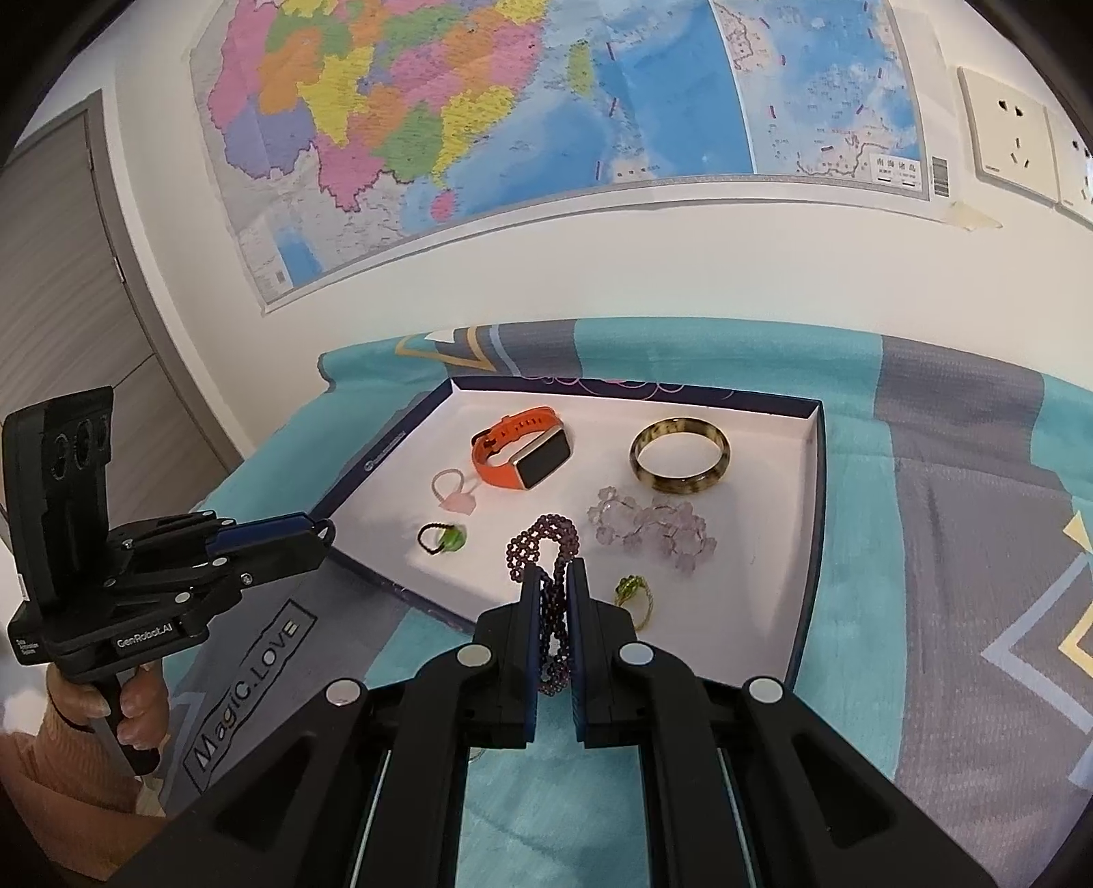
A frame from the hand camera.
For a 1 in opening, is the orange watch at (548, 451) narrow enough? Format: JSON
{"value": false}
